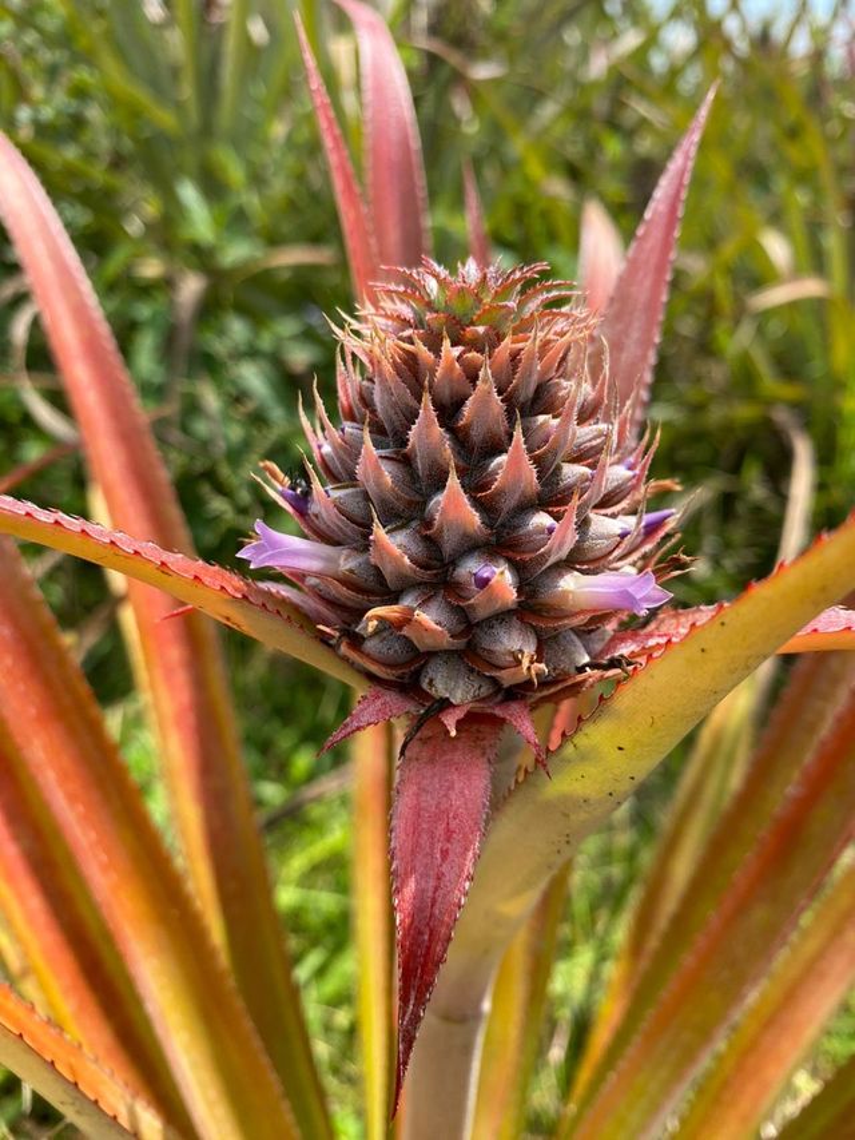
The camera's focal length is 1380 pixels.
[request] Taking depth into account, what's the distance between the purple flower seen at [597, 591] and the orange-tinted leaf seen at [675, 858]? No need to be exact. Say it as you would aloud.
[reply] One hundred ninety-six millimetres.
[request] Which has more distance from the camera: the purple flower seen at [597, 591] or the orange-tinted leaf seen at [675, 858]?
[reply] The orange-tinted leaf.
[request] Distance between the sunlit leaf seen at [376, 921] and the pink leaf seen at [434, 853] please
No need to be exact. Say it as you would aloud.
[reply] One hundred fifty millimetres.
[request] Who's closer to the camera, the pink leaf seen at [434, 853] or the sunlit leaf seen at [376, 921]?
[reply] The pink leaf.
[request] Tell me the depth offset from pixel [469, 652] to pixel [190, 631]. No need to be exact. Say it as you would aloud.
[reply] One hundred six millimetres.
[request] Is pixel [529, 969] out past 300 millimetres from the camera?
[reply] Yes.
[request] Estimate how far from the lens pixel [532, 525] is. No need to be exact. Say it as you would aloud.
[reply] Two hundred fifty-nine millimetres.
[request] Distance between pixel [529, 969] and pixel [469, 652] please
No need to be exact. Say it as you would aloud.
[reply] One hundred forty-eight millimetres.
